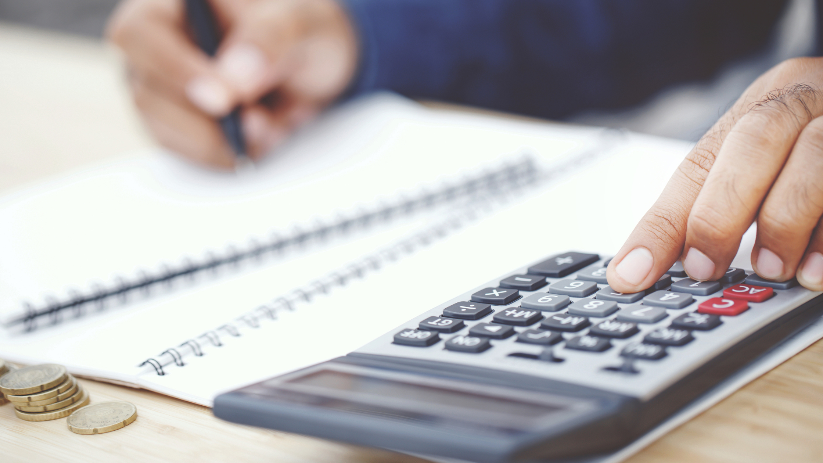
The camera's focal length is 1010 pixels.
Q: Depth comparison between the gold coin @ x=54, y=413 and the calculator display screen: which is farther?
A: the gold coin
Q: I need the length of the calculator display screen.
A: about 76 mm
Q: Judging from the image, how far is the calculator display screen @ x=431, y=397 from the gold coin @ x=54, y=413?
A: about 130 mm
